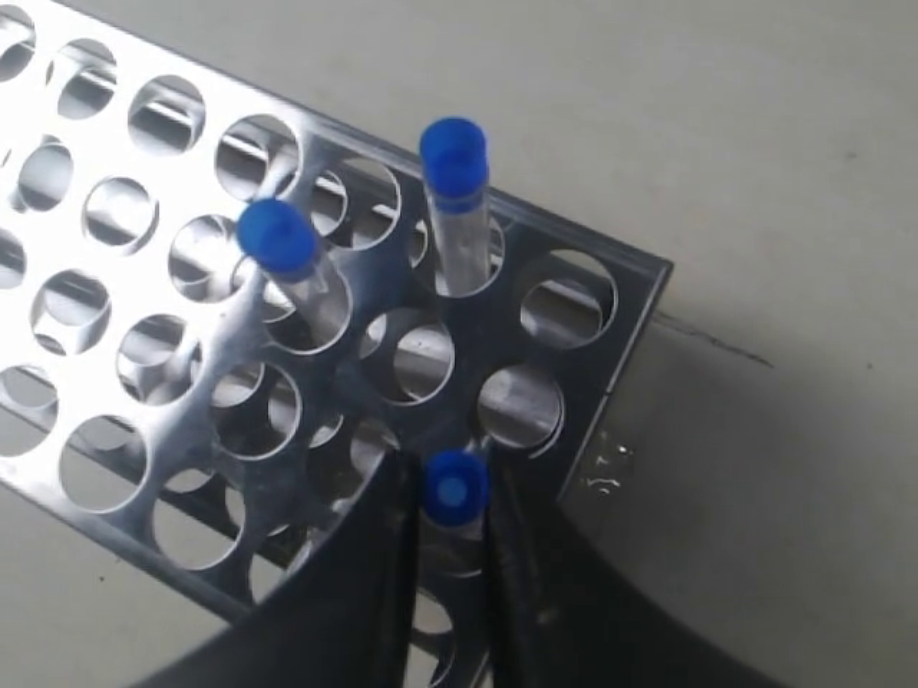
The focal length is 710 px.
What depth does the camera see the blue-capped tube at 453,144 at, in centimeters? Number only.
12.1
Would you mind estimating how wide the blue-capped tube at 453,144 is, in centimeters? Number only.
1.2
